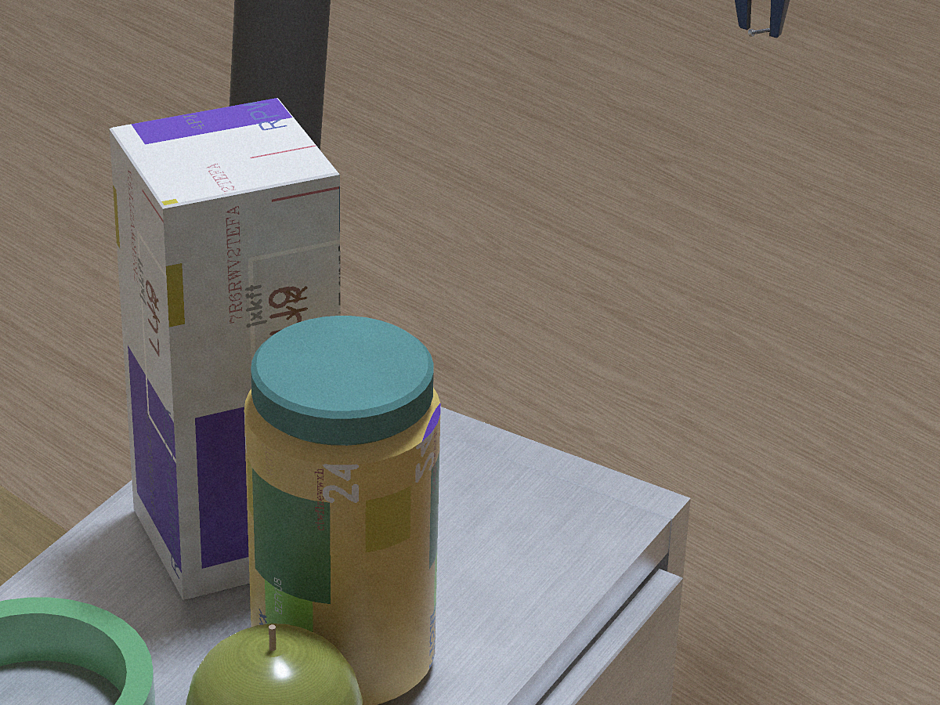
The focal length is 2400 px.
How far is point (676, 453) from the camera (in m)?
3.57
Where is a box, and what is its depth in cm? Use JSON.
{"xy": [206, 307], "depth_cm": 90.4}
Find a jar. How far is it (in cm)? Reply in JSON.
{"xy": [346, 494], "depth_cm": 85.9}
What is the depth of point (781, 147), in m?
4.38
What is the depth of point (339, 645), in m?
0.90
